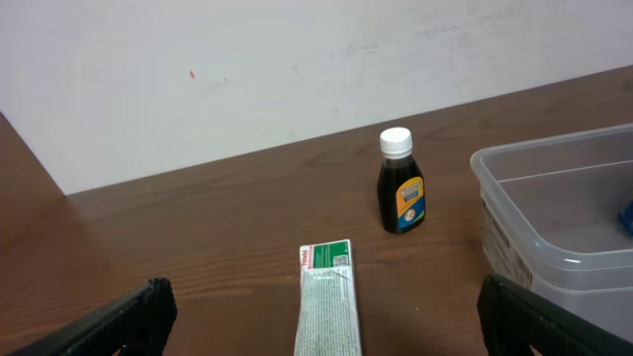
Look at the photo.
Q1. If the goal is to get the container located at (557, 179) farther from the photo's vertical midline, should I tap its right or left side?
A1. left

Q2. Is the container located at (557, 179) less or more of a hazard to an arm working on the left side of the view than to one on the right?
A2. less

